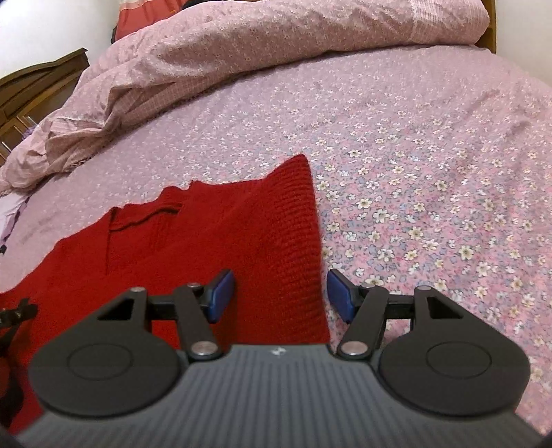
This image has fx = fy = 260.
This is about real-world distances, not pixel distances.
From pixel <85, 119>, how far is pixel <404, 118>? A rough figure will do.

73 cm

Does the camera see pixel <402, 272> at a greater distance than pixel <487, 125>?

Nope

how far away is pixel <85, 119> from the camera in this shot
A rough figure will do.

51 cm

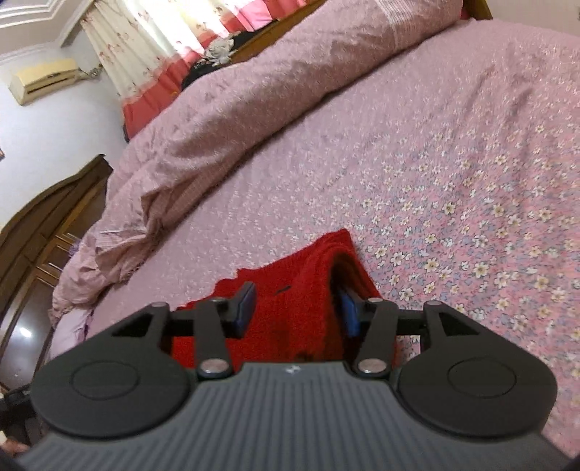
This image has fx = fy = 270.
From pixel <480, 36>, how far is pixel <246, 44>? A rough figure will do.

201 cm

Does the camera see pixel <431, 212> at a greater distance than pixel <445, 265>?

Yep

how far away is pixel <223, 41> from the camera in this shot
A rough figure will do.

198 cm

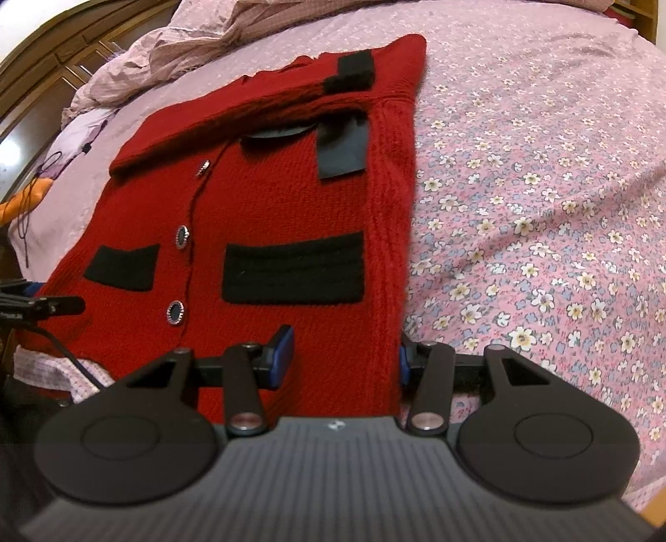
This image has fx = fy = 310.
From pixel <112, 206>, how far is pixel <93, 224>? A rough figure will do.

4 cm

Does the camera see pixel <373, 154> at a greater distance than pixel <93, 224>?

Nope

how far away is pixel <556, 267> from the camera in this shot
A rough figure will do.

13 cm

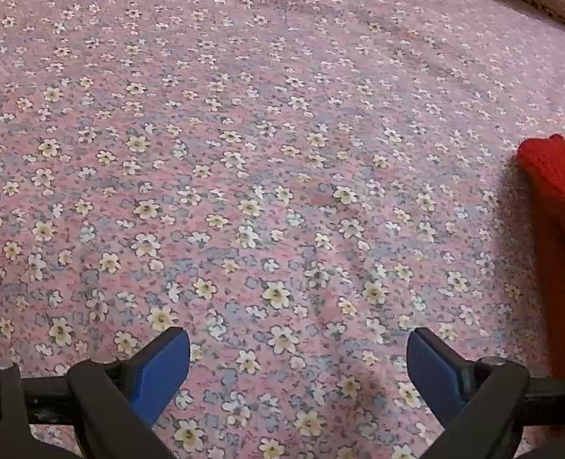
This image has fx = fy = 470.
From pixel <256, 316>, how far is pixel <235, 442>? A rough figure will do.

5 cm

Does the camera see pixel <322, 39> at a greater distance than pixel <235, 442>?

Yep

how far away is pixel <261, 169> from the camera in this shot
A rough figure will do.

24 cm

